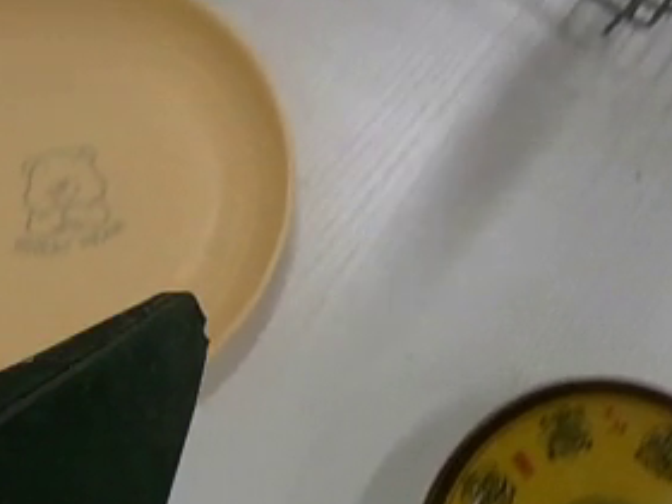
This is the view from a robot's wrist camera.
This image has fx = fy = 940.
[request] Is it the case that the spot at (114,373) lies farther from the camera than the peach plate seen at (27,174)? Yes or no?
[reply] No
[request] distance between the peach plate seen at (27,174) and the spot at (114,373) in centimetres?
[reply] Estimated: 31.6 cm.
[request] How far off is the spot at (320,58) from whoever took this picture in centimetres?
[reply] 43.7 cm from the camera.
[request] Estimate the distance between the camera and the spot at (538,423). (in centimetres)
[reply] Somewhere near 37.0 cm.
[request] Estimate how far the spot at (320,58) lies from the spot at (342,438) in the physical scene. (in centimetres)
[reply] Just about 17.0 cm.
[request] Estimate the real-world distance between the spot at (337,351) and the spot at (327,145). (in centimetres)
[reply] I get 9.3 cm.
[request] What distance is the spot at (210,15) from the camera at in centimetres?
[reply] It's 42.0 cm away.
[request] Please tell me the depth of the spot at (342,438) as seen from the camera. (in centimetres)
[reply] Approximately 39.8 cm.
